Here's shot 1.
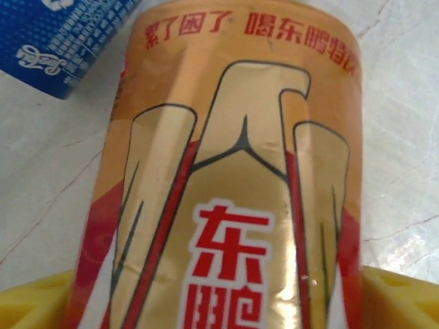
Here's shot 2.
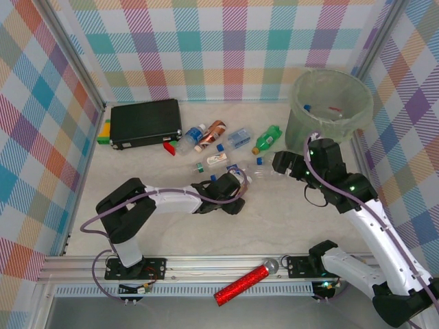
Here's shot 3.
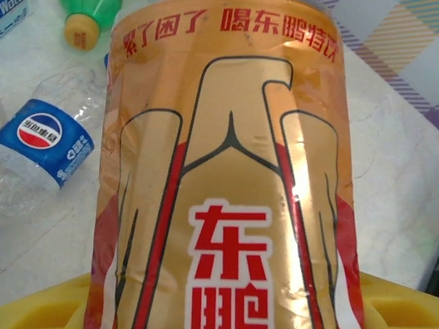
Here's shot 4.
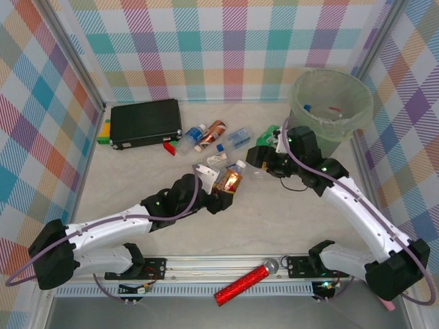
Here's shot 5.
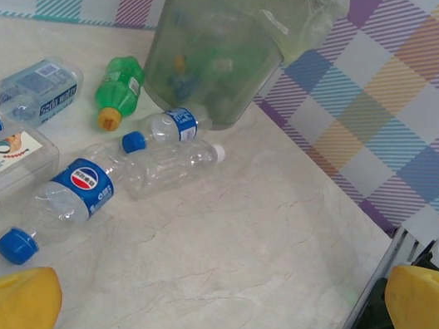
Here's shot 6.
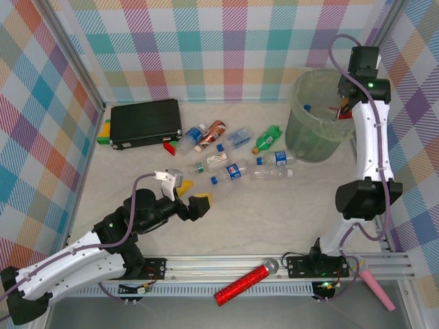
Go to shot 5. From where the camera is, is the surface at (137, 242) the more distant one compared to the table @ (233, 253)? No.
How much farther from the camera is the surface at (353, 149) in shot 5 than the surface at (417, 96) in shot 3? 14.6 cm.
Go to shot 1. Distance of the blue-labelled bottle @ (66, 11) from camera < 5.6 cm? No.
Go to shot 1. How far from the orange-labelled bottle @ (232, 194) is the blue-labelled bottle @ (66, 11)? Around 5.6 cm.
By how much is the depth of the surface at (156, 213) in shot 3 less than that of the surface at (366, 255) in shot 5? 52.3 cm.
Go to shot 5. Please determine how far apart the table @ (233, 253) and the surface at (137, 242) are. Around 13.0 cm.
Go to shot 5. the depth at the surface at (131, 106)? Around 47.7 cm.
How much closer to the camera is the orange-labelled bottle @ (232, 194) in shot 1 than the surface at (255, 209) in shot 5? 46.4 cm.
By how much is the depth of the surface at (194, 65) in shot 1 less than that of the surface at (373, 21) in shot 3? 53.2 cm.
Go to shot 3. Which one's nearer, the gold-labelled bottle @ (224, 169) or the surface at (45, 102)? The gold-labelled bottle @ (224, 169).
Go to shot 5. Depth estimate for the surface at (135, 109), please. Around 49.6 cm.
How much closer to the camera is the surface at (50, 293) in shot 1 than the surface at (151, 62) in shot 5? 49.7 cm.
